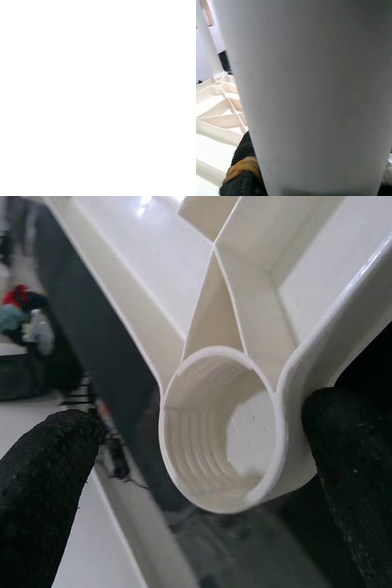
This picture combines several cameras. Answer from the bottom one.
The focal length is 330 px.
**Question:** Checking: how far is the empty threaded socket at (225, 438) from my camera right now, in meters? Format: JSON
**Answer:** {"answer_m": 0.139}

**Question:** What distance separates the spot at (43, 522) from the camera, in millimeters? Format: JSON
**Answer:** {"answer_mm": 65}

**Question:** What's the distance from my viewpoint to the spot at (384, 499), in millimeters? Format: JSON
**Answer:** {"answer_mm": 66}

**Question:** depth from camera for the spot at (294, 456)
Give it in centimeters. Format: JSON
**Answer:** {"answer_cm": 9.8}

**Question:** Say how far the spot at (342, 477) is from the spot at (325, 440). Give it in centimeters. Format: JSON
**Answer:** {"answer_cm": 1.0}

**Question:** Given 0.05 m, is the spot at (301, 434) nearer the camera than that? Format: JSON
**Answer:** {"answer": false}

